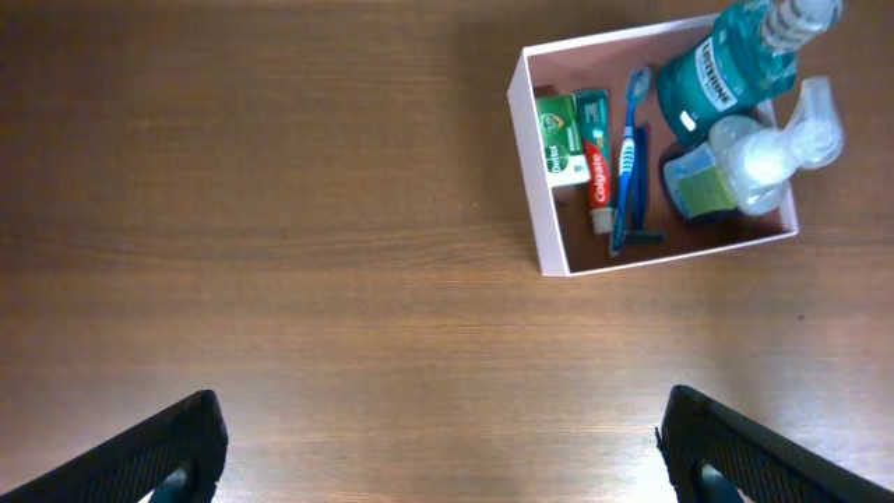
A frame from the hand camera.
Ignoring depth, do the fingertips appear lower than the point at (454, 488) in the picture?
No.
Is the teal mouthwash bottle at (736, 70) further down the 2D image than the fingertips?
No.
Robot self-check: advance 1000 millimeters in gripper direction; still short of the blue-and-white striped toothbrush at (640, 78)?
No
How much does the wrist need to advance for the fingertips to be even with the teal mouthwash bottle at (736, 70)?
29.8 centimeters from the fingertips.
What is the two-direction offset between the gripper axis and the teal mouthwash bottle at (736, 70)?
Go 22.1 centimeters right and 4.6 centimeters up.
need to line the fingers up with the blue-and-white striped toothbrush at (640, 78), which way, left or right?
Right for the blue-and-white striped toothbrush at (640, 78).
